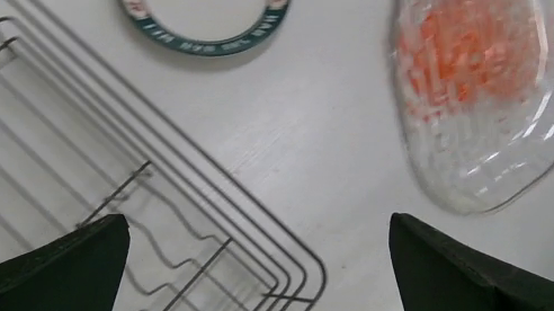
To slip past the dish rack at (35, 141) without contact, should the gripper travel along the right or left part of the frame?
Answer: right
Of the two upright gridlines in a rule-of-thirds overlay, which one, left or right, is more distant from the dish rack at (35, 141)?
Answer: right
